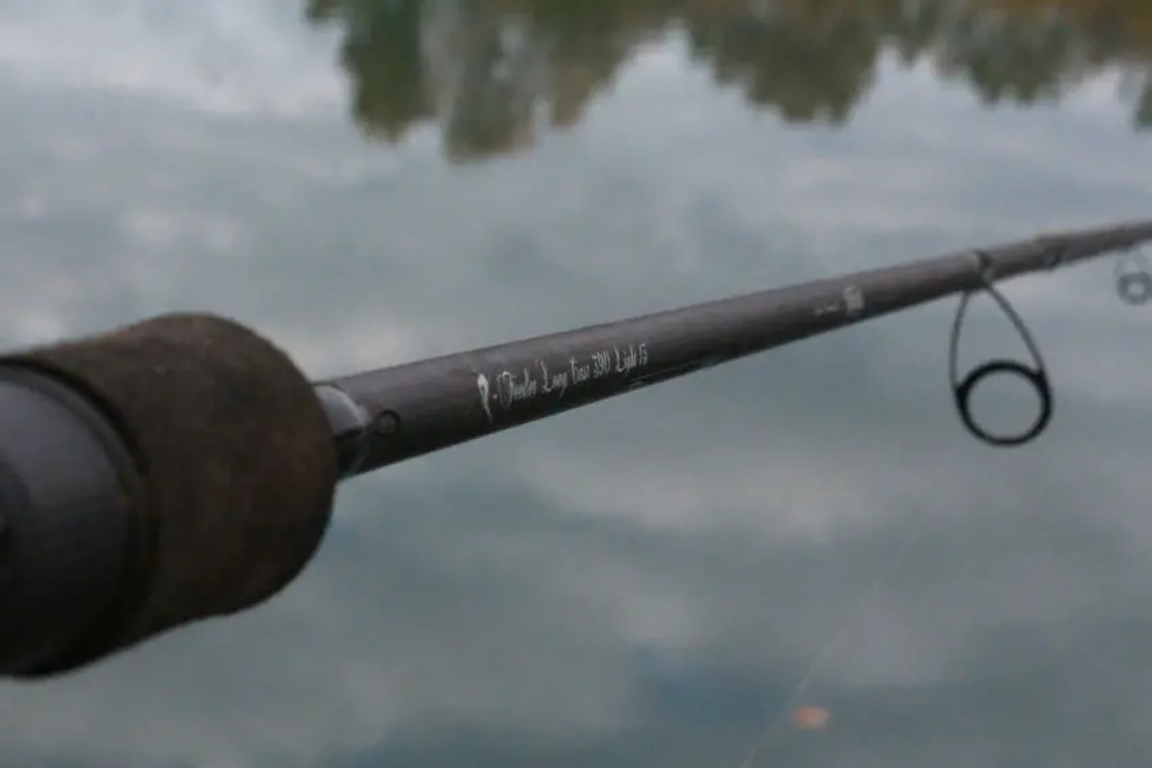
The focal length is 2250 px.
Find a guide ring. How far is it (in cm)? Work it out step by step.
Pixel: (998, 369)
Endpoints: (977, 253), (1017, 444)
Size in pixels = sqrt((1017 - 977)^2 + (444 - 253)^2) = 195 px
Physical size ≈ 4.5 cm
Depth = focal length * physical size / size in pixels = 2250 * 4.5 / 195 = 51.9 cm
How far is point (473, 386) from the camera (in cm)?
32.9
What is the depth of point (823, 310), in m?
0.420
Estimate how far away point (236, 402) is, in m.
0.290
